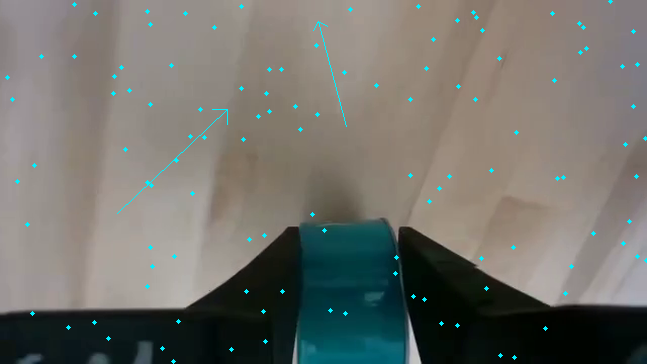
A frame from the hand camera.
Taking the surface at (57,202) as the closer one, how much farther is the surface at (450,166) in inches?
1.0 inches
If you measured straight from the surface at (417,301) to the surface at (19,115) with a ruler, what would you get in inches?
5.7 inches
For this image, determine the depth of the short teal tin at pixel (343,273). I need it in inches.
3.6 inches
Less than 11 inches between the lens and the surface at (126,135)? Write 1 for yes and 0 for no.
1
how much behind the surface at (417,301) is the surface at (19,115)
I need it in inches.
1.0 inches
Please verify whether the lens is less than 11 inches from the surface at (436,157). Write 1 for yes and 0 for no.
1
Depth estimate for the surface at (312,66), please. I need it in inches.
5.0 inches
